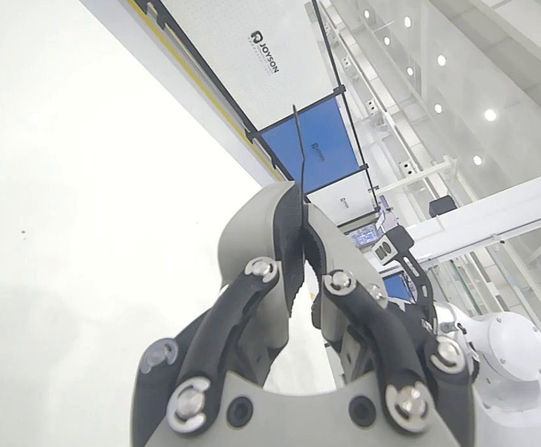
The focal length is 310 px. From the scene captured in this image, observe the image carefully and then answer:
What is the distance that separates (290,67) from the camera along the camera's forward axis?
2.31 meters

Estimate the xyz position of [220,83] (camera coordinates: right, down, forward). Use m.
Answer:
(-0.416, -1.173, 2.397)

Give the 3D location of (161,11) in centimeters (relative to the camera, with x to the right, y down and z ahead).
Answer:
(-73.5, -143.5, 194.2)

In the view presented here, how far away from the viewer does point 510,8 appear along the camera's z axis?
3.77 meters

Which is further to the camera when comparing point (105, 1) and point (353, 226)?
point (353, 226)

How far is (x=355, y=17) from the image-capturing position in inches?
279.15

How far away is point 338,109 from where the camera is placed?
8.805 feet

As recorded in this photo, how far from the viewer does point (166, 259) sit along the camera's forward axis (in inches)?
12.83

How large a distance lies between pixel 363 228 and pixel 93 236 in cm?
418.0

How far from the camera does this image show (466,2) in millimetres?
4528

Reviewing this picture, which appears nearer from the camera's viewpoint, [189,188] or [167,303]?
[167,303]

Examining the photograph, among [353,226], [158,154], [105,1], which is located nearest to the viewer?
[158,154]

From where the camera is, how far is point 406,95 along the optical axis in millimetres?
6556

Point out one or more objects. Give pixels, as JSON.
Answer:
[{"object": "thin black zip tie", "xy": [301, 145]}]

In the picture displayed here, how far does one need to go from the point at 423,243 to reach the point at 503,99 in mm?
3263

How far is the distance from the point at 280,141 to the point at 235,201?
254.0cm

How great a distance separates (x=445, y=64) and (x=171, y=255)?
7118 mm

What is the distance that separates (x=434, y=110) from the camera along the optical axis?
6172 millimetres
